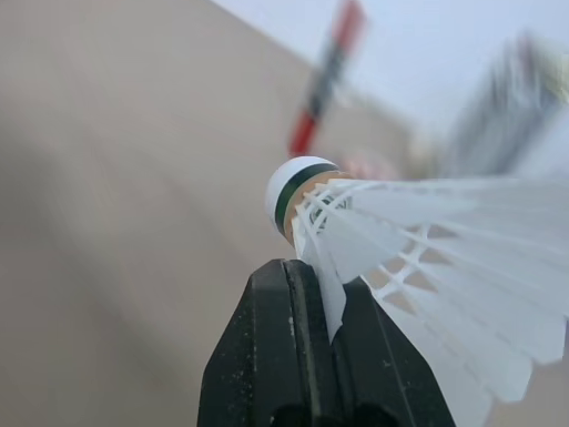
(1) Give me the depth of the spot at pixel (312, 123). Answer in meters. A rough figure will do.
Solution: 0.42
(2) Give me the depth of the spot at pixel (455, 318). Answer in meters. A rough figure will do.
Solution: 0.12
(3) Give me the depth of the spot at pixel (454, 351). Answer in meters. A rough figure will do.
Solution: 0.12
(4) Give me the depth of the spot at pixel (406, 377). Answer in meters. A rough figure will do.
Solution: 0.06
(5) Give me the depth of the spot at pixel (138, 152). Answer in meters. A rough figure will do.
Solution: 0.33
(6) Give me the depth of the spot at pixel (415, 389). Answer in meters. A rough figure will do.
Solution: 0.06
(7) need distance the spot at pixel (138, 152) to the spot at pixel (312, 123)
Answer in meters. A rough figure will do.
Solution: 0.17
